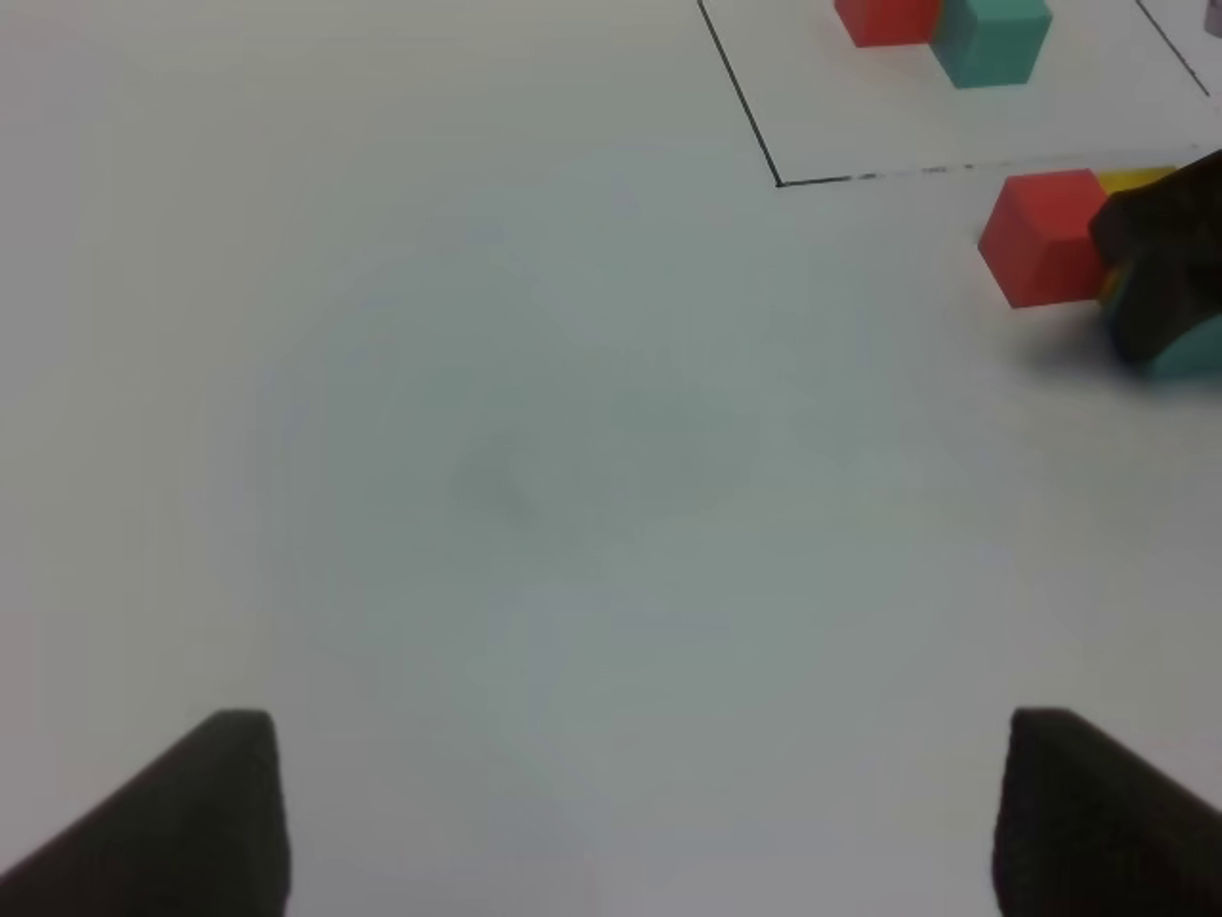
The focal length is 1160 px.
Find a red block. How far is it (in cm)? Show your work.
Location: (1037, 247)
Opposite edges: (1038, 174), (1051, 303)
Size in pixels = √((1051 - 1038)² + (303 - 174)²) = 130 px
True size ≈ 5.5 cm
Distance from the camera = focal length × true size / size in pixels = 1160 × 5.5 / 130 = 49.1 cm
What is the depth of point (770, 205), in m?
0.53
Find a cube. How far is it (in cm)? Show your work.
Location: (986, 39)
Opposite edges: (932, 43), (1043, 43)
Size in pixels = 1043 - 932 = 111 px
True size ≈ 5.5 cm
Distance from the camera = focal length × true size / size in pixels = 1160 × 5.5 / 111 = 57.5 cm
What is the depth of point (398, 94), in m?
0.57
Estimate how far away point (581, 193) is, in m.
0.53
